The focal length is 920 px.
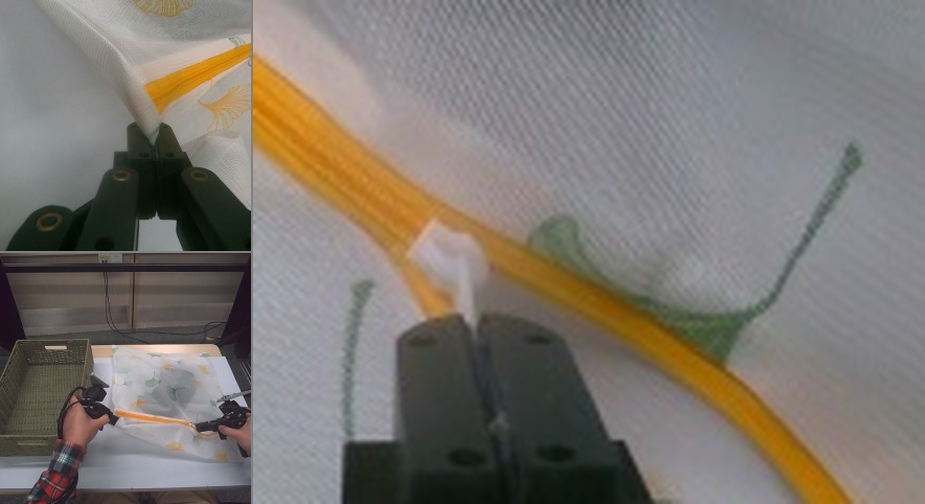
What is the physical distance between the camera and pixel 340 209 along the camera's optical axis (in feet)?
0.52

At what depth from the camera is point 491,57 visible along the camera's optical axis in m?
0.16

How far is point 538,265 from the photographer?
0.14m

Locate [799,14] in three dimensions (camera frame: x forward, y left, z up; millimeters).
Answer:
(154, -31, 36)

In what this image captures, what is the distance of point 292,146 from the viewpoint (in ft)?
0.53

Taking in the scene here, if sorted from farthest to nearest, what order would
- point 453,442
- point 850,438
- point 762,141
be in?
point 762,141
point 850,438
point 453,442

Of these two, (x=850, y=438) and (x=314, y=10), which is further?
(x=314, y=10)

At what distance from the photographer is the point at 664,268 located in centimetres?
14.0

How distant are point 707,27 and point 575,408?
0.284 ft

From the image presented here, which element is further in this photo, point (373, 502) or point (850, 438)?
point (850, 438)

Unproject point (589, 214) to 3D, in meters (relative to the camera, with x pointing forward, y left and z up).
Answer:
(0.142, 0.001, 0.006)

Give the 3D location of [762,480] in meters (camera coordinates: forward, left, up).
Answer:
(0.128, -0.023, -0.031)

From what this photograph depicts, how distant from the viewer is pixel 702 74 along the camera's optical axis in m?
0.15

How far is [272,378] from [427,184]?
0.138 ft

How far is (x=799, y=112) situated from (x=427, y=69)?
0.06 metres

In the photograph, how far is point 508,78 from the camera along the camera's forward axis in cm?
15.6

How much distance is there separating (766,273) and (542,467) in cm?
6.9

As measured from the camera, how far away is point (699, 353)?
136 millimetres

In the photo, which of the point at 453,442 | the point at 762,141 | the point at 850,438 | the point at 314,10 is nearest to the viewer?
the point at 453,442

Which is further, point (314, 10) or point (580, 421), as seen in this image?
point (314, 10)

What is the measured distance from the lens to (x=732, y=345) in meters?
0.14

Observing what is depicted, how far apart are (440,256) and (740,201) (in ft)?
0.15

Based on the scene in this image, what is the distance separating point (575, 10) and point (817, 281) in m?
0.06
